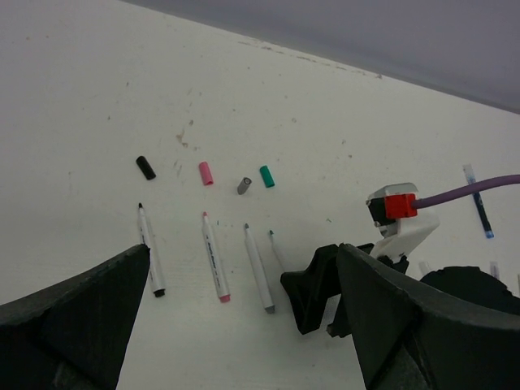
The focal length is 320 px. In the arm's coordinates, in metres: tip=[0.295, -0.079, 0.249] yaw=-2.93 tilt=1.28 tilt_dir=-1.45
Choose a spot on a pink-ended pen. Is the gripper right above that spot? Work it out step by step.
Pink-ended pen: at (223, 290)
Going straight down, the gripper lands at: (196, 302)
Offset right in the picture ≈ 0.028 m
Offset up in the picture ≈ 0.013 m
Picture right, in the arm's axes = (cos(yaw), sin(yaw)) = (cos(-2.93), sin(-2.93)) = (-0.978, -0.210)
Picture up, in the arm's axes = (-sin(yaw), cos(yaw)) = (0.210, -0.978)
Move = offset right × picture right + offset up × picture up = 0.028 × (-0.978, -0.210) + 0.013 × (0.210, -0.978) = (-0.025, -0.019) m
New position = tip + move = (0.295, -0.079) + (-0.025, -0.019) = (0.270, -0.098) m
Length of the move = √((-0.025)² + (-0.019)²) = 0.031 m
Lined up (within 0.02 m)? 0.031 ≥ 0.02, so no
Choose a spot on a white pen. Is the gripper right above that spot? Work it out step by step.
White pen: at (258, 272)
Going straight down, the gripper lands at: (196, 302)
Offset right in the picture ≈ 0.073 m
Offset up in the picture ≈ 0.038 m
Picture right, in the arm's axes = (cos(yaw), sin(yaw)) = (cos(-2.93), sin(-2.93)) = (-0.978, -0.210)
Picture up, in the arm's axes = (-sin(yaw), cos(yaw)) = (0.210, -0.978)
Move = offset right × picture right + offset up × picture up = 0.073 × (-0.978, -0.210) + 0.038 × (0.210, -0.978) = (-0.063, -0.052) m
New position = tip + move = (0.295, -0.079) + (-0.063, -0.052) = (0.232, -0.131) m
Length of the move = √((-0.063)² + (-0.052)²) = 0.082 m
Lined up (within 0.02 m)? 0.082 ≥ 0.02, so no
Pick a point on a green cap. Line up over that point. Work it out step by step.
Green cap: at (264, 171)
Going straight down, the gripper lands at: (196, 302)
Offset right in the picture ≈ 0.079 m
Offset up in the picture ≈ 0.179 m
Picture right, in the arm's axes = (cos(yaw), sin(yaw)) = (cos(-2.93), sin(-2.93)) = (-0.978, -0.210)
Picture up, in the arm's axes = (-sin(yaw), cos(yaw)) = (0.210, -0.978)
Move = offset right × picture right + offset up × picture up = 0.079 × (-0.978, -0.210) + 0.179 × (0.210, -0.978) = (-0.040, -0.192) m
New position = tip + move = (0.295, -0.079) + (-0.040, -0.192) = (0.255, -0.271) m
Length of the move = √((-0.040)² + (-0.192)²) = 0.196 m
Lined up before moving (within 0.02 m)? 0.196 ≥ 0.02, so no
